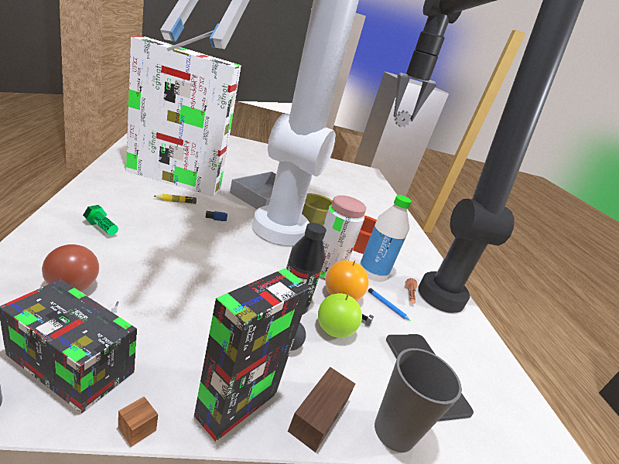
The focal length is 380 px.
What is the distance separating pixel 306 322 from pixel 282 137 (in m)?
0.34

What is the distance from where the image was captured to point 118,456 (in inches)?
14.48

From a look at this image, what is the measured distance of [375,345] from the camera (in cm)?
59.5

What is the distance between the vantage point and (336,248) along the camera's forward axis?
678 millimetres

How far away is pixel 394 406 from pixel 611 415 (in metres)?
1.70

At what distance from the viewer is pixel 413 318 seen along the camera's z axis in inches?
26.88

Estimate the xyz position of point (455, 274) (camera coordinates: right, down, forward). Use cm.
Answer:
(27.2, 7.9, 70.7)

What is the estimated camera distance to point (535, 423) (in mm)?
541

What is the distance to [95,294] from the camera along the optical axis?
0.53 m

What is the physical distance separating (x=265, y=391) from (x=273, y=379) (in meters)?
0.02

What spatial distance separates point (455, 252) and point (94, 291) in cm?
59.9

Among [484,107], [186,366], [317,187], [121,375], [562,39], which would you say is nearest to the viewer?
[121,375]

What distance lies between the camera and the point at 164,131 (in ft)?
2.73

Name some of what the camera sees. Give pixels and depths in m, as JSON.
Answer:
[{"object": "box", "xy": [179, 114], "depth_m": 0.814}, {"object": "ball", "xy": [71, 266], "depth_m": 0.490}, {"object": "pen", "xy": [388, 304], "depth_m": 0.688}]

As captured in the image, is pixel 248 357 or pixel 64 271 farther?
pixel 64 271

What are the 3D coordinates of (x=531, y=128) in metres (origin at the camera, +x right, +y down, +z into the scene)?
(0.361, -0.168, 0.617)

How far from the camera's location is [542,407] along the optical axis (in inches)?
22.49

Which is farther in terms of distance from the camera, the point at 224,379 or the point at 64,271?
the point at 64,271
